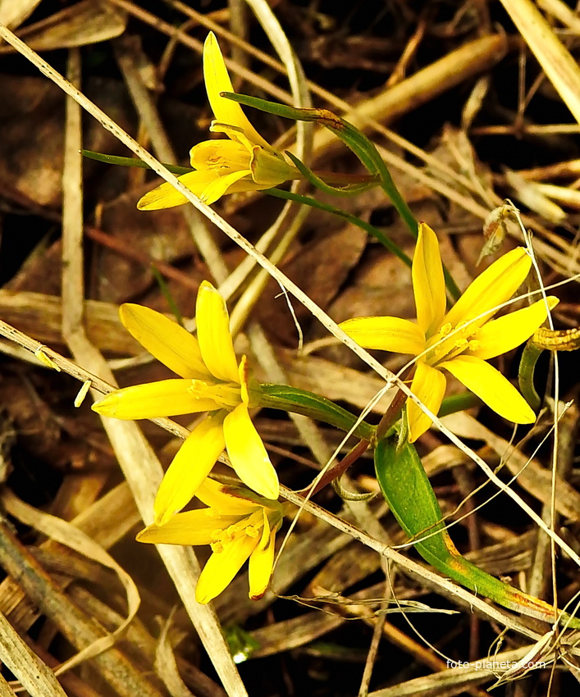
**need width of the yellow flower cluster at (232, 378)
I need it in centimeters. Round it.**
5

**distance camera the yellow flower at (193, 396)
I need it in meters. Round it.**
0.12

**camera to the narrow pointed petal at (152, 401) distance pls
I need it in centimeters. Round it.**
12

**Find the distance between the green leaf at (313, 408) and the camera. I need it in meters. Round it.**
0.13

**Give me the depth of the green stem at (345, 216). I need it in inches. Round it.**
5

